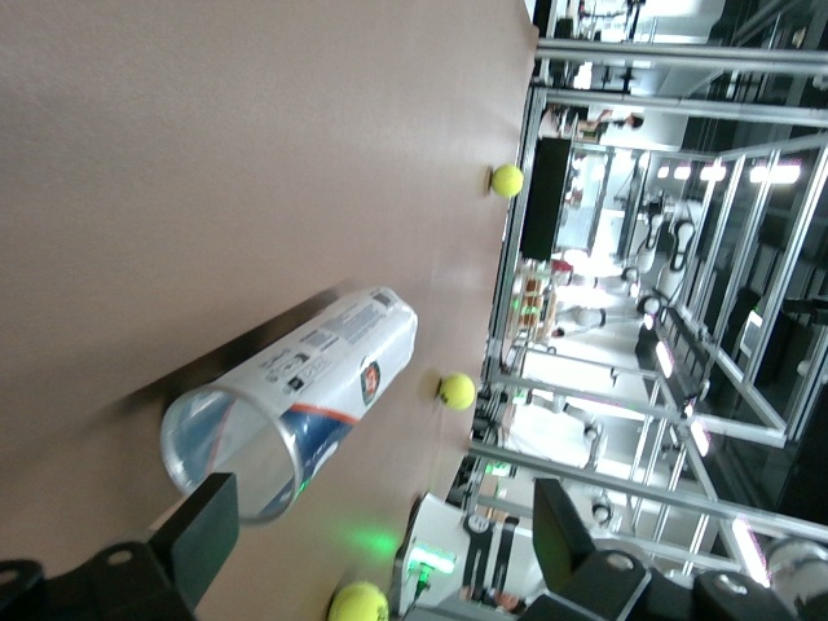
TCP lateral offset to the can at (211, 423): 9.8cm to the left
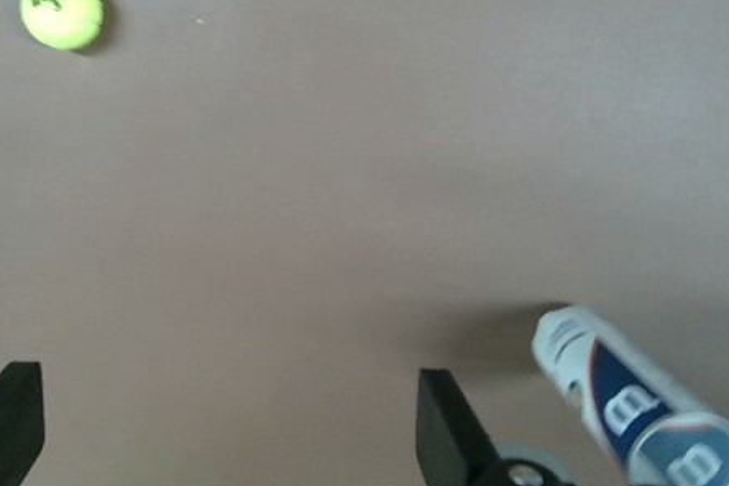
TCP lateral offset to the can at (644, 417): 27.5cm to the right
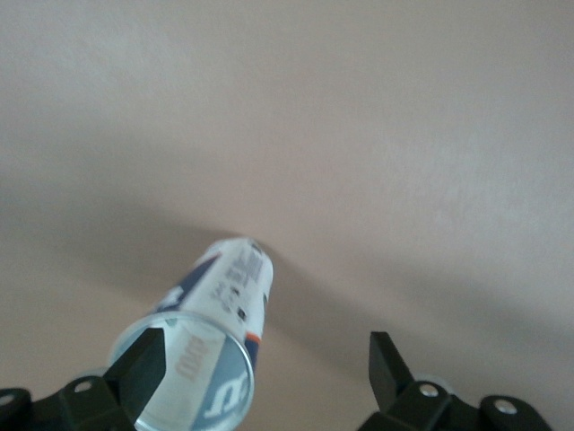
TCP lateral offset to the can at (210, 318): 3.1cm to the left
